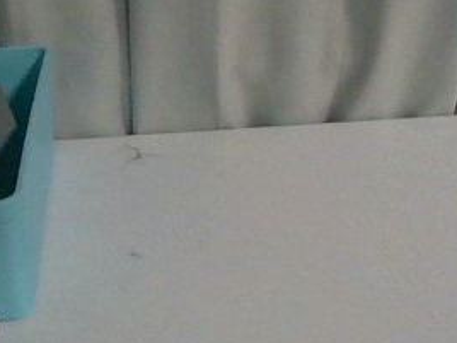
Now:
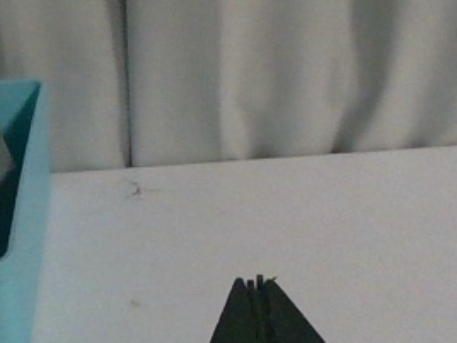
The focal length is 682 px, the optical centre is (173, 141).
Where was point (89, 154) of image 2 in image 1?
[91, 121]
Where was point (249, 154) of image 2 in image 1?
[246, 122]
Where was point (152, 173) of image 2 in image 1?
[152, 139]
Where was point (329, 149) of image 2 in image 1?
[324, 118]
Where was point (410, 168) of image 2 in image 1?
[400, 139]
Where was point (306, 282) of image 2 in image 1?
[298, 239]
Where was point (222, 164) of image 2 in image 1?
[220, 132]
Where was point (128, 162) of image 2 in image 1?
[129, 130]
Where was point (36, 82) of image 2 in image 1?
[41, 49]
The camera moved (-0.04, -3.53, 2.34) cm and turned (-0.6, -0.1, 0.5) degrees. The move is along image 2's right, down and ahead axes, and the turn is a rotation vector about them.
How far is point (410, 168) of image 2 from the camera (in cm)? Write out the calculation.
Same point in image 1: (400, 139)
Lens distortion: small
Without the rotation = (400, 139) rotated by (0.6, 0.1, -0.5) degrees = (401, 130)
Parallax in y = 130 − 168 = -38 px
Pixels from centre = 130 − 141 = -11 px
Depth = (focal length × move down − pixels from centre × move ahead) ÷ parallax = (682 × (-3.53) − (-11) × 2.34) ÷ (-38) = (-2407.46 − (-25.74)) ÷ (-38) = -2381.72 ÷ (-38) = 62.7 cm
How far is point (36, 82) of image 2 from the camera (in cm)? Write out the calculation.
Same point in image 1: (41, 49)
Lens distortion: small
Without the rotation = (41, 49) rotated by (0.6, 0.1, -0.5) degrees = (41, 43)
Parallax in y = 43 − 82 = -39 px
Pixels from centre = 43 − 141 = -98 px
Depth = (focal length × move down − pixels from centre × move ahead) ÷ parallax = (682 × (-3.53) − (-98) × 2.34) ÷ (-39) = (-2407.46 − (-229.32)) ÷ (-39) = -2178.14 ÷ (-39) = 55.8 cm
